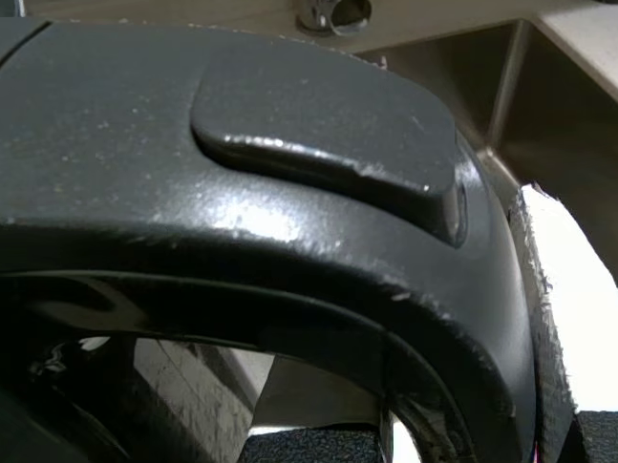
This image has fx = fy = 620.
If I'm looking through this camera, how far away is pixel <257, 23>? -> 0.695 meters
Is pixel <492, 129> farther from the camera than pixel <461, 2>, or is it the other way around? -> Pixel <492, 129>
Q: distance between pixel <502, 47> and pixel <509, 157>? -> 0.160 meters
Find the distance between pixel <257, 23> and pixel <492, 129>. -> 0.351 meters
